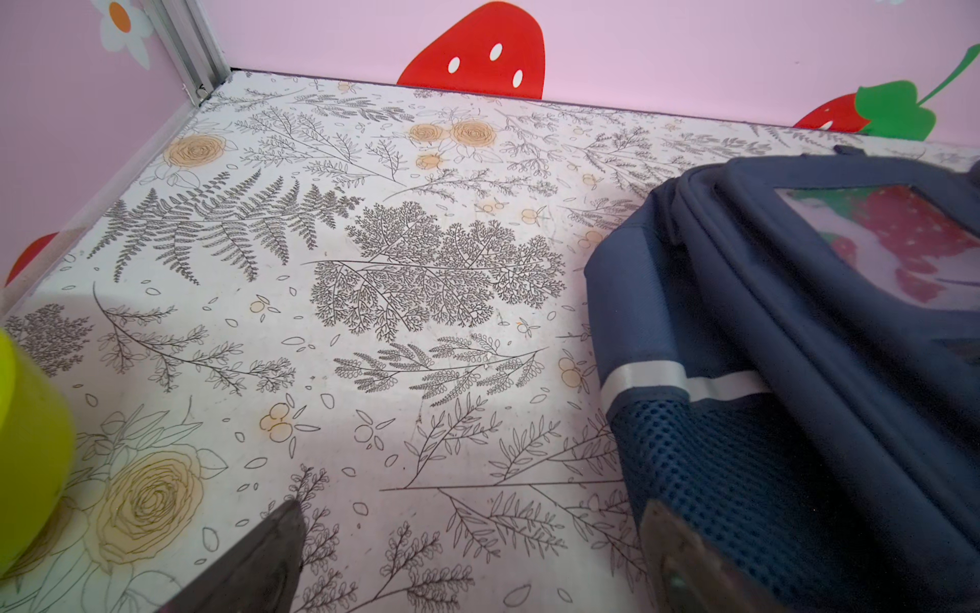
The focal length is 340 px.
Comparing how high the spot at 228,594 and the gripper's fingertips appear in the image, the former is lower.
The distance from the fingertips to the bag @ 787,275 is 0.14 m.
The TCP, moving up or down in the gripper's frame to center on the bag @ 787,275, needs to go 0.04 m up.
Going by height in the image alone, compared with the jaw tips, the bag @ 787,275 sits higher.
